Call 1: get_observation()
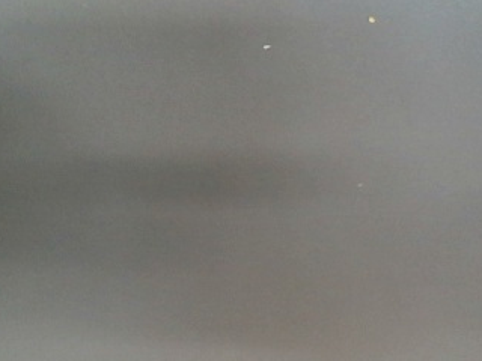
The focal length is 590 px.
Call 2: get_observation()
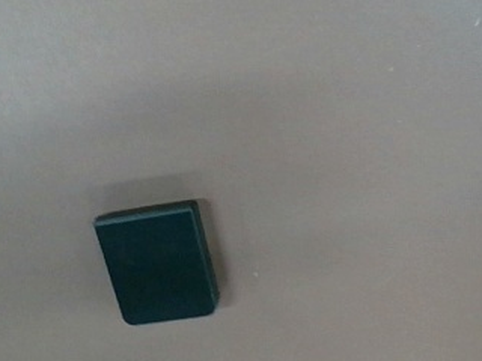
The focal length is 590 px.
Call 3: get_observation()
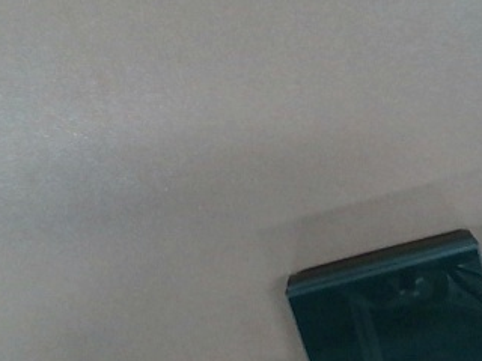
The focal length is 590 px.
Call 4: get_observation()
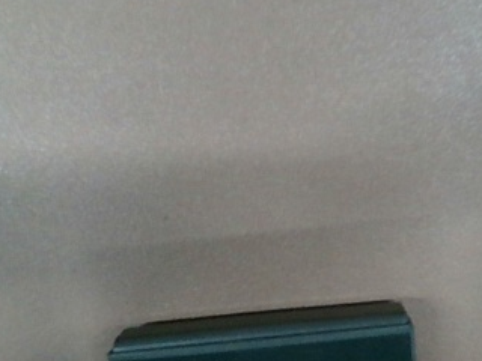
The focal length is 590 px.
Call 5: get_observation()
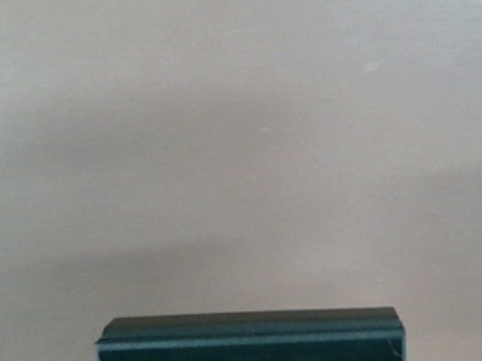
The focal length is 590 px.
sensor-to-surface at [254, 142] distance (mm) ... 285
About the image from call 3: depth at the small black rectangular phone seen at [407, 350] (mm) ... 204
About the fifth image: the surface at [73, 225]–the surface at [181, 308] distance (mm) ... 69
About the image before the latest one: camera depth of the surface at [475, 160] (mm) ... 136
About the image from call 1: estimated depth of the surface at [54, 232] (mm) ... 550
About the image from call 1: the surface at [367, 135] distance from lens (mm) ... 475
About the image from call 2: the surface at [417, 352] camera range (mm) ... 412
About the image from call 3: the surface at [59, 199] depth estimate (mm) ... 239
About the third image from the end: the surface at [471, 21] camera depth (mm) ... 196
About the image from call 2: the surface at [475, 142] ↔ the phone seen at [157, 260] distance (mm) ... 228
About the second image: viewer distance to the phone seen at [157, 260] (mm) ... 409
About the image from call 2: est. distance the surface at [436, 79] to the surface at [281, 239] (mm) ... 149
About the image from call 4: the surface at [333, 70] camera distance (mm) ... 139
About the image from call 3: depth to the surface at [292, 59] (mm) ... 211
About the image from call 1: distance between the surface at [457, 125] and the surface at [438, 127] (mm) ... 14
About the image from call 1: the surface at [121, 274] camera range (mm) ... 555
